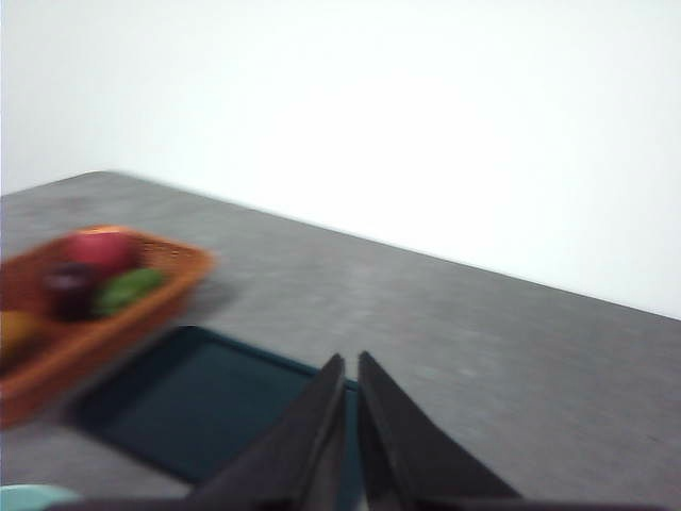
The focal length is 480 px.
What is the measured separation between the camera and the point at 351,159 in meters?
0.79

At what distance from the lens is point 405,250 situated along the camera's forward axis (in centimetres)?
80.7

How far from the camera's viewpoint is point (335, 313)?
61.4 cm

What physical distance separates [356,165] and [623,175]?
38.5 centimetres

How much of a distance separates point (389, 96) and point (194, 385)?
0.49 meters

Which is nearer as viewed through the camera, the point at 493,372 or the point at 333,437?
the point at 333,437

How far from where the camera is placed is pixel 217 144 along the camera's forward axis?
87.8 centimetres

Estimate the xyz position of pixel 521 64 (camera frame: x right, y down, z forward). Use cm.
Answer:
(22.8, -25.1, 63.7)

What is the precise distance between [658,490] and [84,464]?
0.48 metres

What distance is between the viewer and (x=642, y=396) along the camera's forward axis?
534 mm

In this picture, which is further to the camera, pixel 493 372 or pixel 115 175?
pixel 115 175

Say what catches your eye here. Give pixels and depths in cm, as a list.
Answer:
- dark tray [203,405]: 44.4 cm

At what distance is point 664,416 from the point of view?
509mm

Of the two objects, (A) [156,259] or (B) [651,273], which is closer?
(A) [156,259]

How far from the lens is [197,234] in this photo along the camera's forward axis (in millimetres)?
770

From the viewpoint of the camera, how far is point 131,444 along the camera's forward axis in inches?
15.61

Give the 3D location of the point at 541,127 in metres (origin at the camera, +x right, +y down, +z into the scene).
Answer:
(0.263, -0.174, 0.662)

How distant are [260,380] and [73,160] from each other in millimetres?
800
